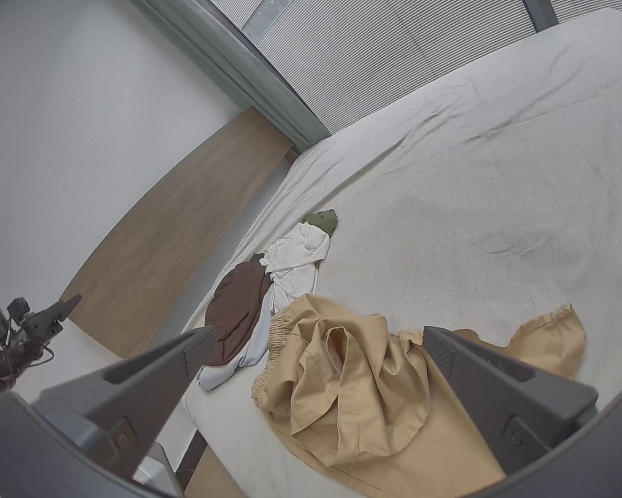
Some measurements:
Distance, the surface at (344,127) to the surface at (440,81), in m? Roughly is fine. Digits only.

0.68

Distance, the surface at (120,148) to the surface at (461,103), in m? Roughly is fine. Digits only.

1.40

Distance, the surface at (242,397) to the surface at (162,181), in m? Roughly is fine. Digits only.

0.94

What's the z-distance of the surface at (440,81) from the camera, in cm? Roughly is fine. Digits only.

71

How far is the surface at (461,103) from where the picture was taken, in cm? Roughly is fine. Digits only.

50

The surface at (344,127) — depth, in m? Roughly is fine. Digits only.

1.29

